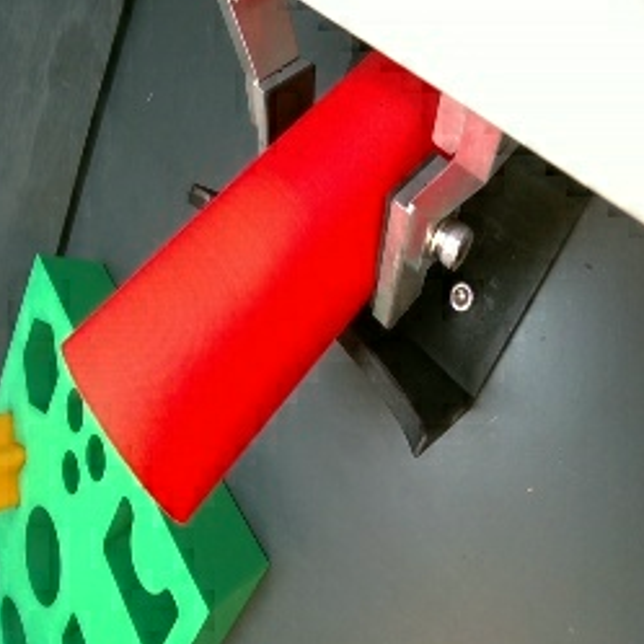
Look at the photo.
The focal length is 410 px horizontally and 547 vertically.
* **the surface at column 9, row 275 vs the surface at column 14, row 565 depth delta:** 5 cm.
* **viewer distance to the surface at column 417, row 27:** 8 cm.
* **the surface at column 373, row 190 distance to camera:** 13 cm.
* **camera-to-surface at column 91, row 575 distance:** 25 cm.
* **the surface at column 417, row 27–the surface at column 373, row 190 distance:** 5 cm.
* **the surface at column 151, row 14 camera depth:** 30 cm.
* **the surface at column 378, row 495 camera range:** 20 cm.
